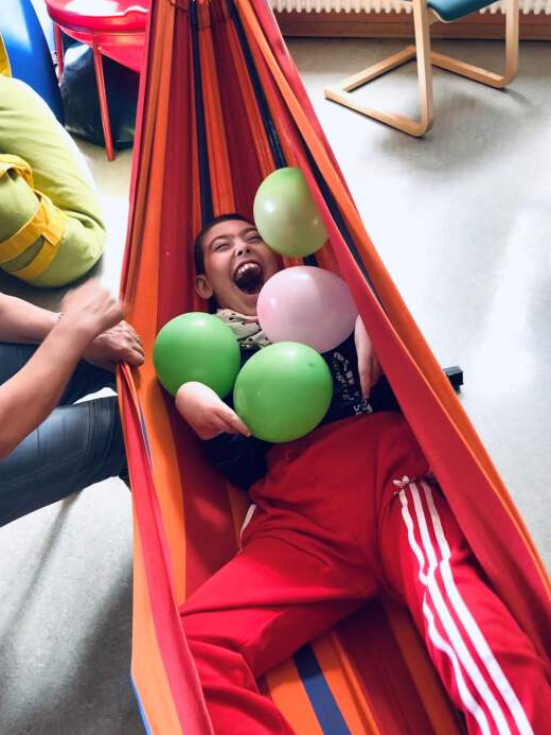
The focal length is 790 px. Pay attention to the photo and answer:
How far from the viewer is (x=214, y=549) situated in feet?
4.29

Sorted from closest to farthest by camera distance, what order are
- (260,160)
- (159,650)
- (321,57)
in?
(159,650)
(260,160)
(321,57)

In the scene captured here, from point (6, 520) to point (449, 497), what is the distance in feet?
2.39

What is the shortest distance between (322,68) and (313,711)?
2.80 m

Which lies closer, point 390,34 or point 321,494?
point 321,494

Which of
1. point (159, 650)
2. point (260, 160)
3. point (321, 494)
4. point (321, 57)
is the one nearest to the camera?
point (159, 650)

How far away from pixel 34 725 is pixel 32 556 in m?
0.36

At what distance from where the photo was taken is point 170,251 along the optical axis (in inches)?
60.2

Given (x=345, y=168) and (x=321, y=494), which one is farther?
(x=345, y=168)

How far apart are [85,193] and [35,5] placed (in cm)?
122

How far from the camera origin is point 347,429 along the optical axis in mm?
1345

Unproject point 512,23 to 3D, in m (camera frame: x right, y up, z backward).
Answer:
(0.89, 1.29, -2.95)

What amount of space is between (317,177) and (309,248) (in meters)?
0.22

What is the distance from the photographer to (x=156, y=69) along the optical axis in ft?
4.76

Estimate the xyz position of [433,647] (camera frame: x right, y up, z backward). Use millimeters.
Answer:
(213, -376, -1060)

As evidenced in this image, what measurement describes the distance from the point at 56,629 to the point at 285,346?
2.42ft

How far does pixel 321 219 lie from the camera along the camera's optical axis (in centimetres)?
140

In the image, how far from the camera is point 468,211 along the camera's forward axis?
252 centimetres

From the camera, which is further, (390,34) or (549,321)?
(390,34)

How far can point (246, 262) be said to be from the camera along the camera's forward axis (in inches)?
59.6

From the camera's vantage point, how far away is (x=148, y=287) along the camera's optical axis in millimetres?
1490

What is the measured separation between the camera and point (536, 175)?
2.63 metres

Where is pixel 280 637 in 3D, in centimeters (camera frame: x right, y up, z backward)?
(1, -40, -116)
